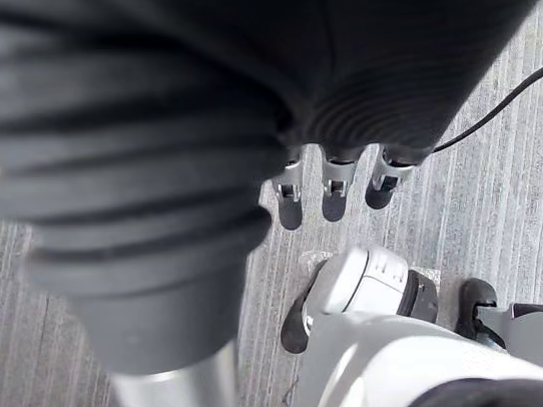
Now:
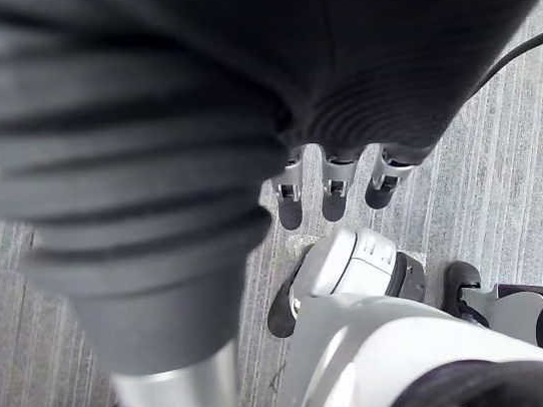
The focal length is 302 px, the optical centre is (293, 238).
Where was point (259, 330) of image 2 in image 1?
[273, 345]
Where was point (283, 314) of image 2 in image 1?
[295, 330]
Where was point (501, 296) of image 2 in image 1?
[516, 315]
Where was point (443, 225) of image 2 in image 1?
[457, 241]
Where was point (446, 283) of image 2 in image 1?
[461, 300]
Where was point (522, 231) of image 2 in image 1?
[539, 248]
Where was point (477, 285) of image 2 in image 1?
[493, 303]
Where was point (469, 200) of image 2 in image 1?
[484, 217]
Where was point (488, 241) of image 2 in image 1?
[504, 258]
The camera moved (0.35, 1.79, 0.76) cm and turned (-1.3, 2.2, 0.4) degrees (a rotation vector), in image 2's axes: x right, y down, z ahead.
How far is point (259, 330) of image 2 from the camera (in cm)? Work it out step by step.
In image 1: (273, 345)
Lens distortion: small
Corrected for the turn = (273, 345) rotated by (1.3, -2.2, -0.4) degrees = (262, 338)
Parallax in y = 338 - 330 = 8 px, too small to triangulate
Depth ~ 55.6 cm
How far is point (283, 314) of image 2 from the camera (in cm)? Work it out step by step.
In image 1: (295, 330)
Lens distortion: small
Corrected for the turn = (295, 330) rotated by (1.3, -2.2, -0.4) degrees = (284, 323)
Parallax in y = 323 - 314 = 9 px, too small to triangulate
Depth ~ 53.3 cm
